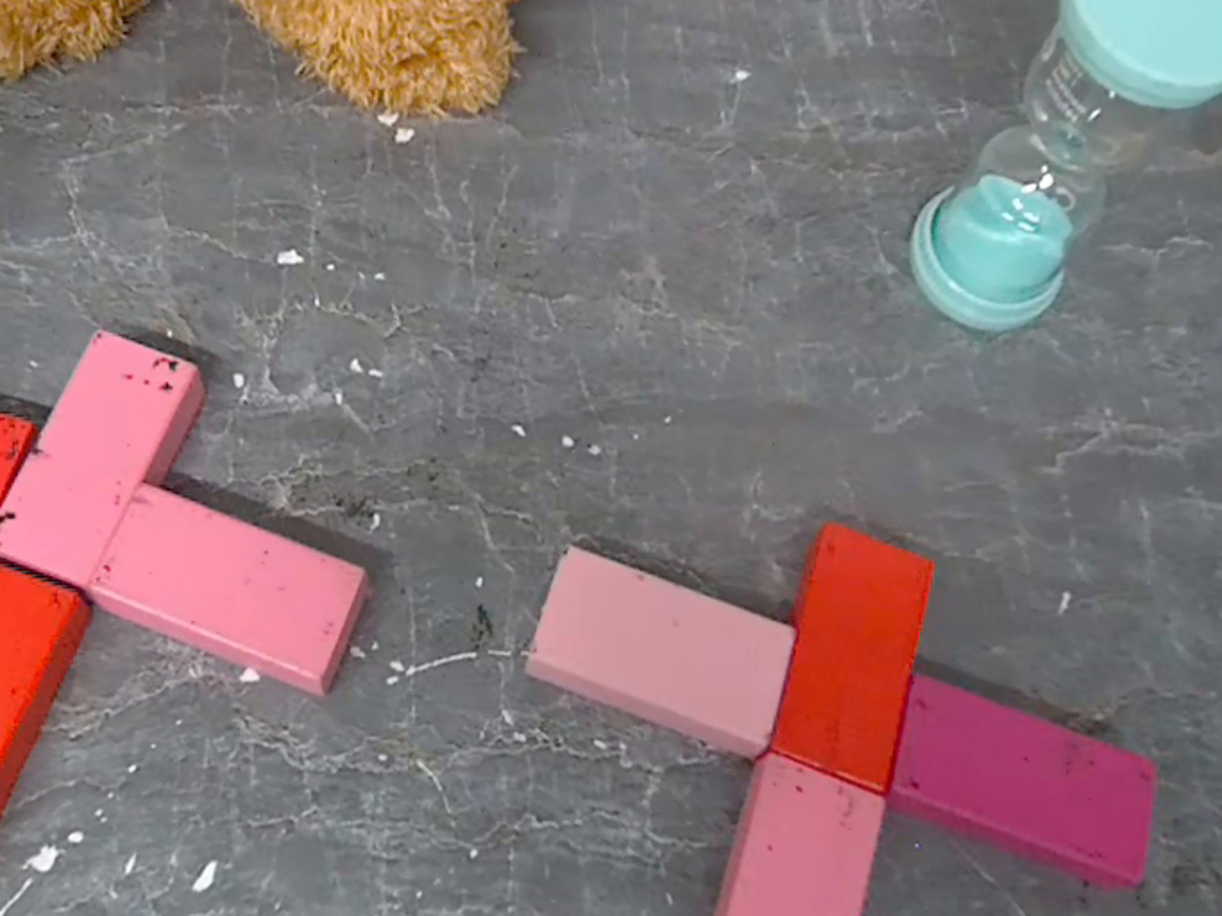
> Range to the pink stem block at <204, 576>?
0.289 m
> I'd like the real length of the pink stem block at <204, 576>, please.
0.061 m
